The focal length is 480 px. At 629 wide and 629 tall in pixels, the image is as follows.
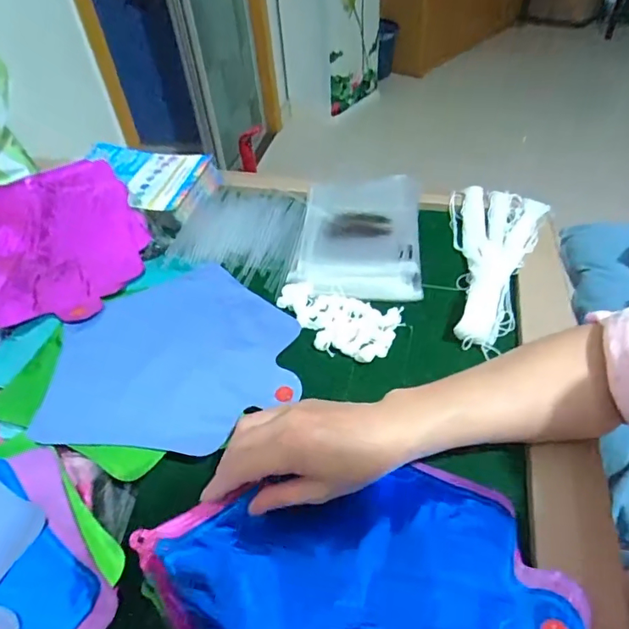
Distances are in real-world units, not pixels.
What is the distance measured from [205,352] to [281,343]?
7.1cm

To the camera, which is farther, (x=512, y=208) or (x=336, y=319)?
(x=512, y=208)

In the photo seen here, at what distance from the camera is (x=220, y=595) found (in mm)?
324

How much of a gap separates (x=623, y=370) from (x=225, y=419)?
30.2 cm

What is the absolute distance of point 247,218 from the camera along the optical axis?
64.4cm

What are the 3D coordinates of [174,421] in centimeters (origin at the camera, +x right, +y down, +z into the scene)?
(-11.7, 8.9, 40.9)

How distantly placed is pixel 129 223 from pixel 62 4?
44.82 inches

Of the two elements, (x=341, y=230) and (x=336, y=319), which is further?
(x=341, y=230)

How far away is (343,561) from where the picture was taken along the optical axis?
13.22 inches

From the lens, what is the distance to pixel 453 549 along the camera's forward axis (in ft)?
1.091

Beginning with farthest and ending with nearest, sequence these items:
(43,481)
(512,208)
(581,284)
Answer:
1. (581,284)
2. (512,208)
3. (43,481)

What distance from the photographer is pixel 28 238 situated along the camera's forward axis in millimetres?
612

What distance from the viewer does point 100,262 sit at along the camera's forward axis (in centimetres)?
58.5

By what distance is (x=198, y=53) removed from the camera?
2.268m

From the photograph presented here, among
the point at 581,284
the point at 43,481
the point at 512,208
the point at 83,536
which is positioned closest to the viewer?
the point at 83,536

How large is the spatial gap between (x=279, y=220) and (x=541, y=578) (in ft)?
1.590

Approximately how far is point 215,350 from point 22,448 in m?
0.171

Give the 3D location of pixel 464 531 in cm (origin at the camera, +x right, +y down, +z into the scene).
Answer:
(10.8, 15.6, 34.1)

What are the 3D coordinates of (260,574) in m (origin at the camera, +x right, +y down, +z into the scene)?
(-0.037, 0.179, 0.334)

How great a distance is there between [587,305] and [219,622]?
658 mm

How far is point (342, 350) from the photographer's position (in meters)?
0.475

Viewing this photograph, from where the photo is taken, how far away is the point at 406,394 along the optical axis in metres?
0.360

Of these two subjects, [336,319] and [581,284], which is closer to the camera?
[336,319]
